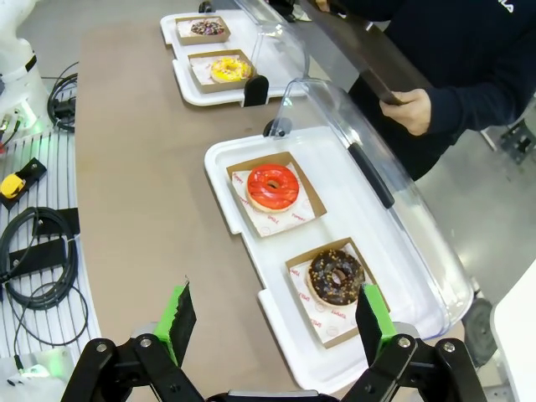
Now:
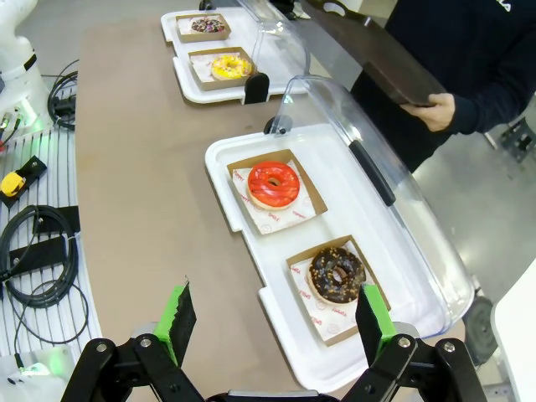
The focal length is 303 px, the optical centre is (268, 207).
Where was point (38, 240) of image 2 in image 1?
[38, 242]
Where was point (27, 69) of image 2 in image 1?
[28, 70]
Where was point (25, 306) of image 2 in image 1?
[25, 308]
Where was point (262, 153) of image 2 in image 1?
[261, 156]
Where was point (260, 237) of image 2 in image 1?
[260, 239]
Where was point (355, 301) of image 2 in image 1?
[354, 302]
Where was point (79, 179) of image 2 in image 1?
[79, 181]
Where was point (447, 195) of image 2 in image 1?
[446, 197]
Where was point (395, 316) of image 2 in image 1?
[395, 318]
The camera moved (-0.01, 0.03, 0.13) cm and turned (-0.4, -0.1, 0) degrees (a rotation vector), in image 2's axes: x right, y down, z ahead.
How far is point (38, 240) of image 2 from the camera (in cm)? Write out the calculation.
In image 1: (38, 242)
Lens distortion: too large to triangulate
Depth ≈ 52.2 cm
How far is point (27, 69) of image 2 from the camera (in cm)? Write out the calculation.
In image 1: (28, 70)
Lens distortion: too large to triangulate
Depth ≈ 54.5 cm
